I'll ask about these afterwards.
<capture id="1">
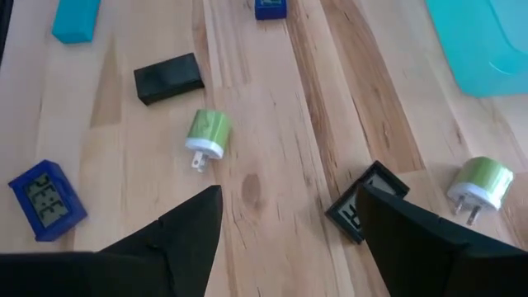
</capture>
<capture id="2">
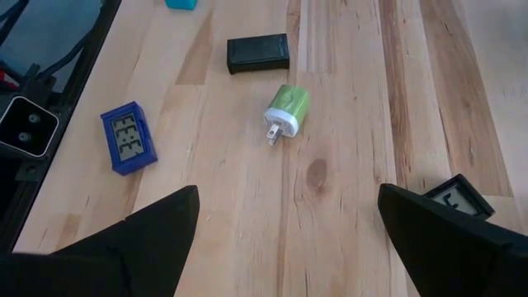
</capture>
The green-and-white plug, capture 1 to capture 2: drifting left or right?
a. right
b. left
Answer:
a
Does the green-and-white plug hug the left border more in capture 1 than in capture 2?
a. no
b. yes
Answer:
b
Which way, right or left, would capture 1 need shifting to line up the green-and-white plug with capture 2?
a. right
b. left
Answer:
a
